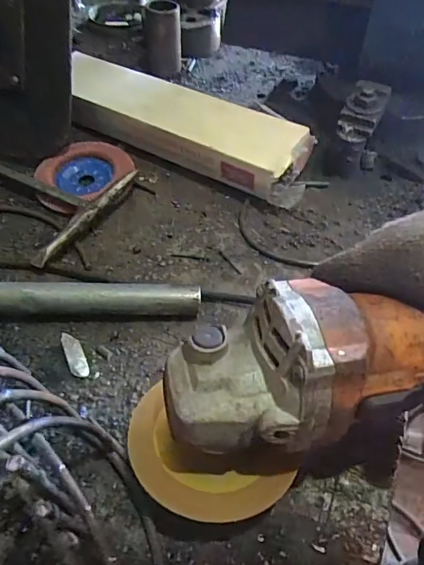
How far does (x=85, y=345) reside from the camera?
32.3cm

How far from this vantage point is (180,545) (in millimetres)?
240

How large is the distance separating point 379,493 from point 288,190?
9.87 inches

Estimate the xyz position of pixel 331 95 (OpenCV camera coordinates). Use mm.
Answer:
(127, -197, 477)

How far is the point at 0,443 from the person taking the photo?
17.9cm

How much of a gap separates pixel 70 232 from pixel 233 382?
8.92 inches

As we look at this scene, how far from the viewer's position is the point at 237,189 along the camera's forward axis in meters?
0.434

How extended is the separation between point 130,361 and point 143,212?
0.515 ft

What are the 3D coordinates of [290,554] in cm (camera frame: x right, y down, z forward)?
(4.1, 14.3, 23.6)

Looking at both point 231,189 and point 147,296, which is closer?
point 147,296

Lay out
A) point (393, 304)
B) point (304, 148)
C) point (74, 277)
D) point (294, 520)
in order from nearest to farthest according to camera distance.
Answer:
point (393, 304) → point (294, 520) → point (74, 277) → point (304, 148)

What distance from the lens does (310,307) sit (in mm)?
210

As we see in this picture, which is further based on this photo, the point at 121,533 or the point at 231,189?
the point at 231,189

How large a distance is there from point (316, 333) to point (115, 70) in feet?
1.381

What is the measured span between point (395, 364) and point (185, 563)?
14.9cm

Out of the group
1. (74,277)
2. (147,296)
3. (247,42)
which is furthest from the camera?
(247,42)

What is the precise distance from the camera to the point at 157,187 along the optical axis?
44.3cm

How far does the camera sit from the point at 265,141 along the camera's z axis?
421mm

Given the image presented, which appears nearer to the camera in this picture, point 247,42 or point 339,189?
point 339,189

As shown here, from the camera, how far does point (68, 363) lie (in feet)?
1.012

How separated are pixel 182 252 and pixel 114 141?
0.178 meters

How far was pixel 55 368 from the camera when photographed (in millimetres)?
312

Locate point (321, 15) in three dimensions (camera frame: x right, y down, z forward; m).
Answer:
(0.110, -0.268, 0.452)
